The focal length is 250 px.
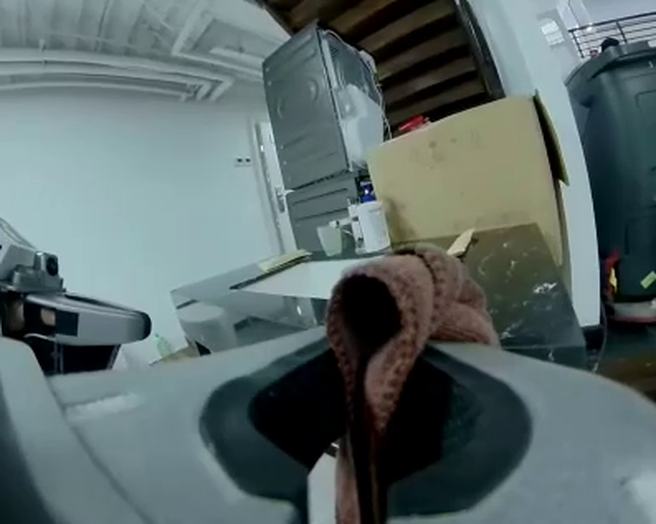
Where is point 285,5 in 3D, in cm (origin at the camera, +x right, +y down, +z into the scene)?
(-43.2, -198.6, 135.6)

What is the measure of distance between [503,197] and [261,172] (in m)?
2.86

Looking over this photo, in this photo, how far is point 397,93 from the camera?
2009 millimetres

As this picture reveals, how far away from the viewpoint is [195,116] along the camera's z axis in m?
2.33

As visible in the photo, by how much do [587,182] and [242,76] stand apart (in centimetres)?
299.9

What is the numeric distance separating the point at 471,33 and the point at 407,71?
0.69 m

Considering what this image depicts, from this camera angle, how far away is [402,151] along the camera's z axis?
2.197 feet

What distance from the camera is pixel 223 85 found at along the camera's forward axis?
217.2 centimetres

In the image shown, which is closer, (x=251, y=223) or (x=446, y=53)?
(x=446, y=53)

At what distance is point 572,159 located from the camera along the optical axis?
0.50m

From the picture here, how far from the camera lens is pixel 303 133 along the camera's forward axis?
1210 mm

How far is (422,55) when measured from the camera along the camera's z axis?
1538 millimetres

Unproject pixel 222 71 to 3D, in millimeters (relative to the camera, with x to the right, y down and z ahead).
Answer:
(-1166, -1867, 2040)

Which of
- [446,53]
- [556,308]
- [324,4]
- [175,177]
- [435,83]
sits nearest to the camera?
[556,308]

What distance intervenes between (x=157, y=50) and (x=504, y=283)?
309.0cm

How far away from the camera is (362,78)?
1183 millimetres

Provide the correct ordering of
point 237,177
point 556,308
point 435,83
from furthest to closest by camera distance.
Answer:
point 237,177
point 435,83
point 556,308

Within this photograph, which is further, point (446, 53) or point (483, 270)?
point (446, 53)

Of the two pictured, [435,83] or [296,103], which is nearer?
[296,103]

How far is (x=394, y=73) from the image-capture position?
175.7 centimetres

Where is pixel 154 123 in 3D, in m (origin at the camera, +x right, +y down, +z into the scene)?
(-1.798, -1.278, 2.046)

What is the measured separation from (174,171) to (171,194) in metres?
0.24

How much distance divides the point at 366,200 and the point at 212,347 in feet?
1.94
